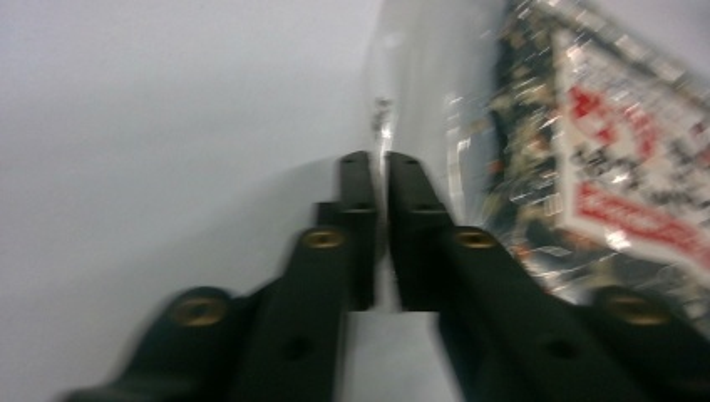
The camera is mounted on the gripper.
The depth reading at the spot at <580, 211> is 4.8 inches.
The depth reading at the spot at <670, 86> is 7.3 inches.
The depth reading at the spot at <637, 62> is 7.1 inches.
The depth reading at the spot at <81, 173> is 3.4 inches.
